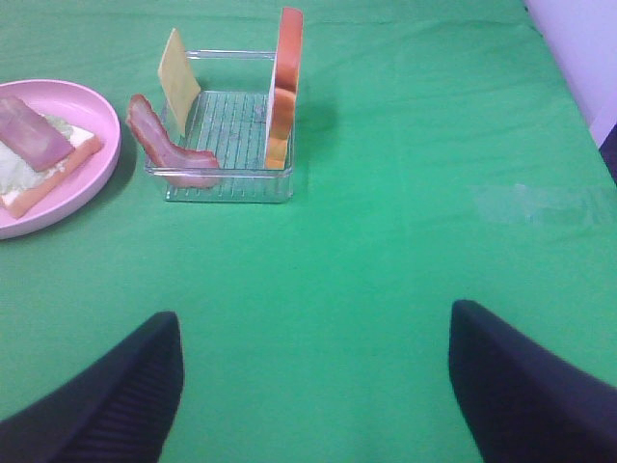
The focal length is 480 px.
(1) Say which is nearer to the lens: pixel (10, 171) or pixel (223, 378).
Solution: pixel (223, 378)
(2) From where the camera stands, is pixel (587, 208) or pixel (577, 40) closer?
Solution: pixel (587, 208)
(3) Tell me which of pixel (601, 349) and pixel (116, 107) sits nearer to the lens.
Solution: pixel (601, 349)
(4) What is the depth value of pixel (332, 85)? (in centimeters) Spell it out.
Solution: fifty-nine centimetres
